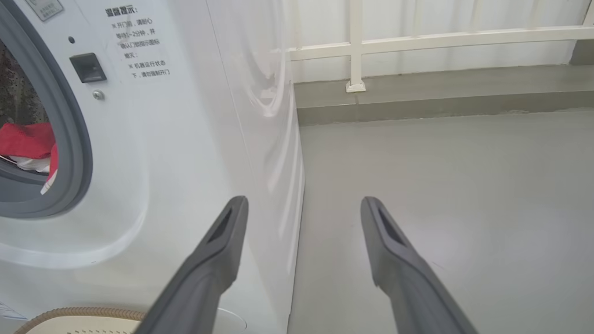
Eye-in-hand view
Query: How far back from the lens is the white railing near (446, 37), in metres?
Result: 0.967
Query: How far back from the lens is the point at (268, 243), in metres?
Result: 0.393
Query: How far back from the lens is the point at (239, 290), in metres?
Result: 0.380
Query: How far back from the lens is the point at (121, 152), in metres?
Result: 0.276
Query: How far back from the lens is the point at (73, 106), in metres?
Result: 0.251
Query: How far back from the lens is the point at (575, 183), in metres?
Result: 0.658
